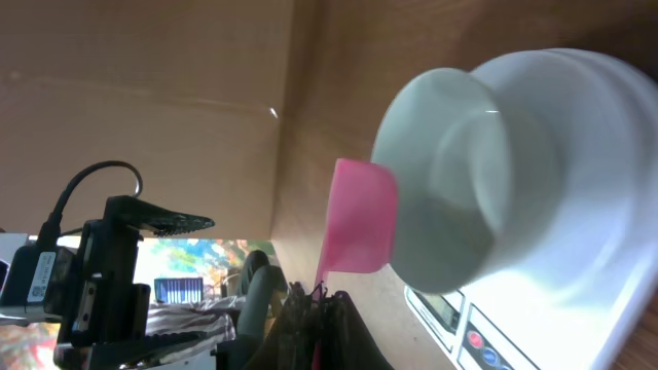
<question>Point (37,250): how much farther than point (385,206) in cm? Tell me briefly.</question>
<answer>It's 10.8 centimetres farther away.</answer>
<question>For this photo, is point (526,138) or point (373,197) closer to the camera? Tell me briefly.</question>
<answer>Point (373,197) is nearer the lens.</answer>
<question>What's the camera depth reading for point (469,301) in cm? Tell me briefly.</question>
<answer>23.2 centimetres.</answer>
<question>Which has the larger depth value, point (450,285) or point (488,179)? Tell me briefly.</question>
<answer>I think point (488,179).</answer>
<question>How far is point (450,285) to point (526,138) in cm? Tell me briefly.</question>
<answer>It comes to 7.5 centimetres.</answer>
